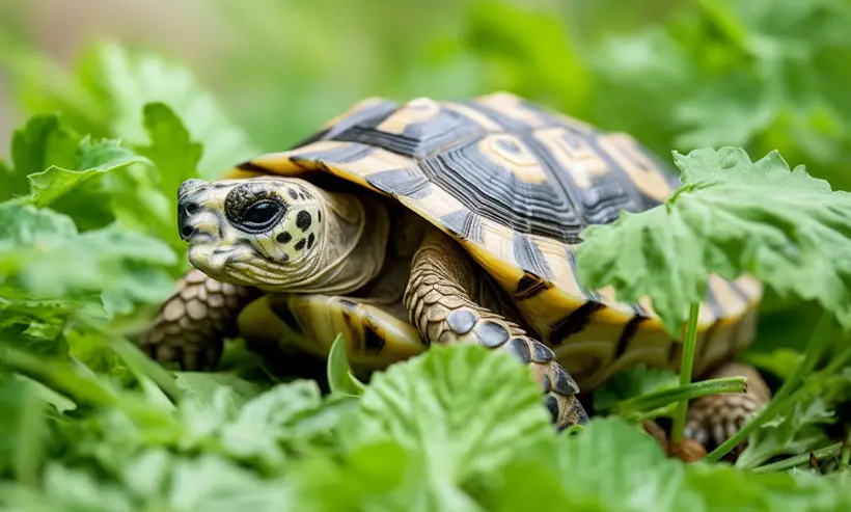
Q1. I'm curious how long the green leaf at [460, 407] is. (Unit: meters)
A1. 0.041 meters

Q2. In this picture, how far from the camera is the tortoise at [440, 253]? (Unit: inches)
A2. 15.2 inches

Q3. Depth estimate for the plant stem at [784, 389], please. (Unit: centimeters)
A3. 35.2 centimeters

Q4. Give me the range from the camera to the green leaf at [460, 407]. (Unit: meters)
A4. 0.290 meters

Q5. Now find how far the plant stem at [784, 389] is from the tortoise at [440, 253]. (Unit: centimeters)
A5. 10.4 centimeters

